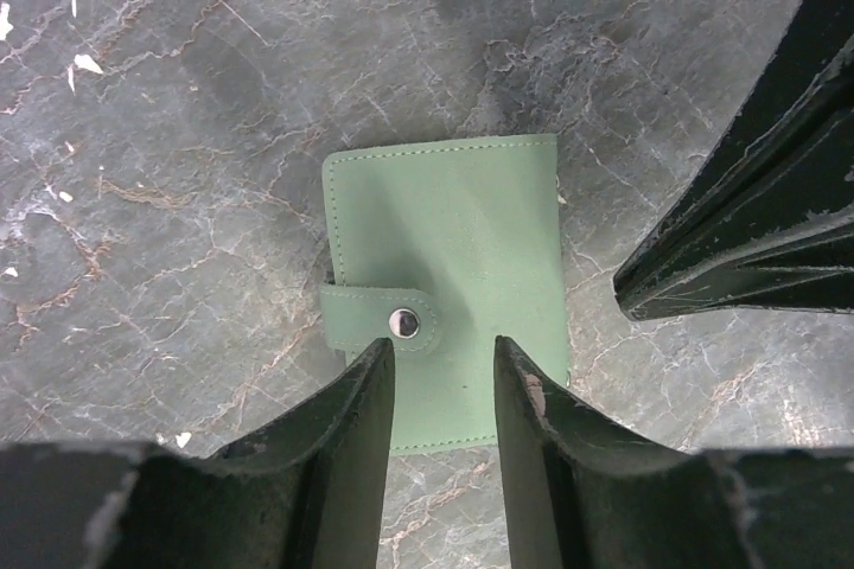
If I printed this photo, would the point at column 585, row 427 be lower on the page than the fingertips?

yes

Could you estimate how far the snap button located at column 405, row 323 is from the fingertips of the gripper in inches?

0.7

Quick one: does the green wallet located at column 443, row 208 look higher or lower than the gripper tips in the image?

higher

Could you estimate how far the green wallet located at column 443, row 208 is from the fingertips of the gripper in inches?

1.8

